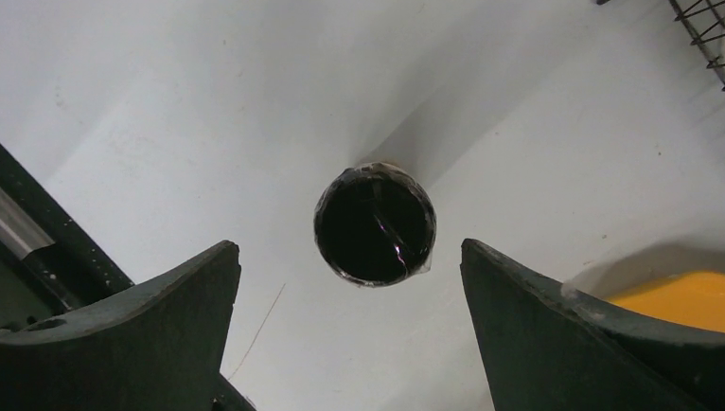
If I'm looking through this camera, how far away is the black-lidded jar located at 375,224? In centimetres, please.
13.4 centimetres

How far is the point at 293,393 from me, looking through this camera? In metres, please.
0.261 metres

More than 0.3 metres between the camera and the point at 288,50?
No

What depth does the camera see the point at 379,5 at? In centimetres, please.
22.3 centimetres

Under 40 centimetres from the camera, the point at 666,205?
Yes

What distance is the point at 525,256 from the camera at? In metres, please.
0.243 metres

